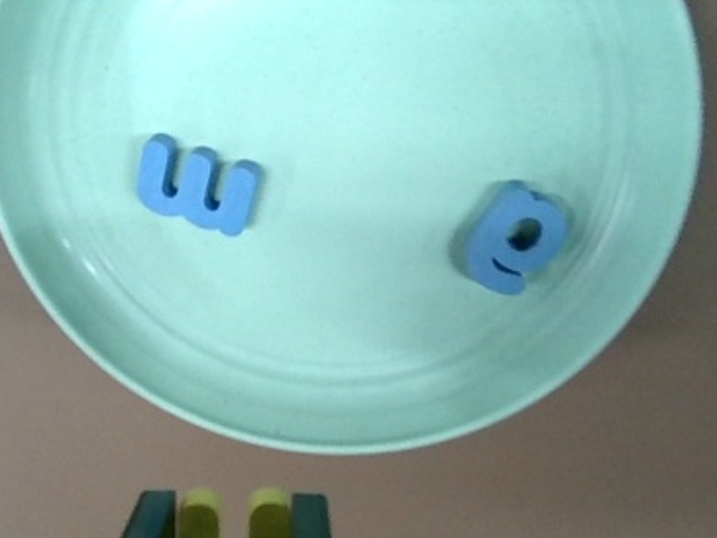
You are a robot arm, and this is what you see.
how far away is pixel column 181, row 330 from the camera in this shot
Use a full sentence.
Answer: In camera coordinates, pixel column 181, row 330 has a depth of 0.258 m.
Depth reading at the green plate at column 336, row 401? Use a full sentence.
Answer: The green plate at column 336, row 401 has a depth from the camera of 0.263 m.
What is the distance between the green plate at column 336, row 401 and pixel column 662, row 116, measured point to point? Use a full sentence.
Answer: Pixel column 662, row 116 lies at a distance from the green plate at column 336, row 401 of about 0.134 m.
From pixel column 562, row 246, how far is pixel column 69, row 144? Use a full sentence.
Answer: The distance separating pixel column 562, row 246 and pixel column 69, row 144 is roughly 0.154 m.
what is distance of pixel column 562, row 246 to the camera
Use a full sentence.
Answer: The distance from the camera to pixel column 562, row 246 comes out to 0.239 m.
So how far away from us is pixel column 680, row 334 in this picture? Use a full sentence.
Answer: Seen from the camera, pixel column 680, row 334 lies at a depth of 0.261 m.
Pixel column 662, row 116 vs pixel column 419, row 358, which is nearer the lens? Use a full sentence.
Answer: Of pixel column 662, row 116 and pixel column 419, row 358, the shallower in depth is pixel column 662, row 116.
